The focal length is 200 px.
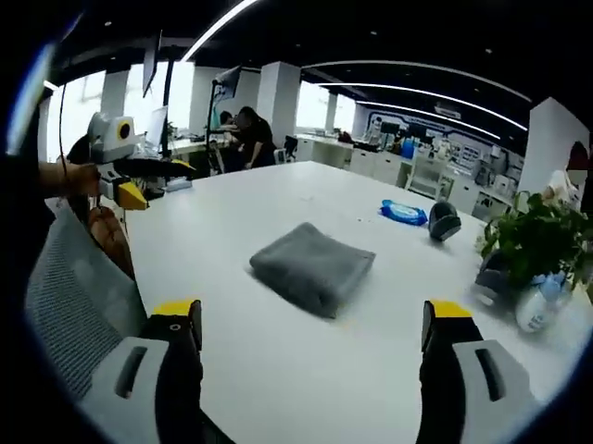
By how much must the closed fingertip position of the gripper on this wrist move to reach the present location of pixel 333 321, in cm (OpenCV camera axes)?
(2.8, 10.8, 13.9)

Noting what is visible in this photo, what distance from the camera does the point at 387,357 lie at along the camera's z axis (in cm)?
20.5

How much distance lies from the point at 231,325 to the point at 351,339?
0.176 metres

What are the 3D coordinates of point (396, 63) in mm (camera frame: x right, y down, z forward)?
(1861, -3200, 2853)

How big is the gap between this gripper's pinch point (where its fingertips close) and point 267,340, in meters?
0.167

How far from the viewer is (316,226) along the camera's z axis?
53.2cm

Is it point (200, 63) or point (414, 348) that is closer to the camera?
point (414, 348)

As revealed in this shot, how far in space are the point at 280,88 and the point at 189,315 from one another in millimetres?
4812

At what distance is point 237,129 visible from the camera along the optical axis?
2.045 meters

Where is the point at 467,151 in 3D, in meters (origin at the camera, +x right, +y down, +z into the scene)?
(5.099, -2.050, 4.423)

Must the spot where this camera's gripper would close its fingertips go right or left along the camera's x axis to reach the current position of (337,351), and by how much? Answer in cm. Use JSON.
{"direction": "right", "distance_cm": 3.0}

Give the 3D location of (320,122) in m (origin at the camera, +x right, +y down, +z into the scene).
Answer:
(0.395, -2.886, 5.581)

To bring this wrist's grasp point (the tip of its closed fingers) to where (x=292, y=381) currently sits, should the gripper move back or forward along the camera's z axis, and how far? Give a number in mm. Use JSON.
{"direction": "forward", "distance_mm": 46}

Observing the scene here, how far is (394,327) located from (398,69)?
5104mm

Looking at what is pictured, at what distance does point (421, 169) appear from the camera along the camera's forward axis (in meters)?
2.383

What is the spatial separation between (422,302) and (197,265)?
44.4 centimetres

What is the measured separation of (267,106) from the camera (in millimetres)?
3990

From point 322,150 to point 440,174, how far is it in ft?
6.677

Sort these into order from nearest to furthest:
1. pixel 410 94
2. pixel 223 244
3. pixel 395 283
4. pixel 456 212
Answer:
pixel 395 283, pixel 223 244, pixel 456 212, pixel 410 94

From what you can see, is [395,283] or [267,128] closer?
[395,283]

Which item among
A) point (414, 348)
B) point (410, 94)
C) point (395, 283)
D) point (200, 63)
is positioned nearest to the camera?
point (414, 348)

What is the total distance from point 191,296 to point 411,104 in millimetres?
7259

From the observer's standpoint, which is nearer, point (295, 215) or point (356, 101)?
point (295, 215)

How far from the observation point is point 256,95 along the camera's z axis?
13.835 feet

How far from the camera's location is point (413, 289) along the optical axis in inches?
13.10

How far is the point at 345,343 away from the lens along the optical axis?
0.231 meters

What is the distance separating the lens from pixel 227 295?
0.937ft
